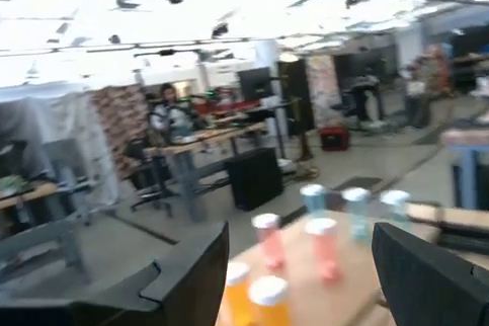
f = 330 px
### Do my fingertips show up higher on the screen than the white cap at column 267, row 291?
yes

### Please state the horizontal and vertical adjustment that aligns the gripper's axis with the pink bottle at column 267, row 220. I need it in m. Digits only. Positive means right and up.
-0.022, -0.116

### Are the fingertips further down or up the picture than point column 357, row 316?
up

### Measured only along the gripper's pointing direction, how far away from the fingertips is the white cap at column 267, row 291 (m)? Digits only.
0.103

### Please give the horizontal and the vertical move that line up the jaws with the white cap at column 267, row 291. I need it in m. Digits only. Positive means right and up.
-0.018, -0.103

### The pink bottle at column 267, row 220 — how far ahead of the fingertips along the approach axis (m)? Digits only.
0.243

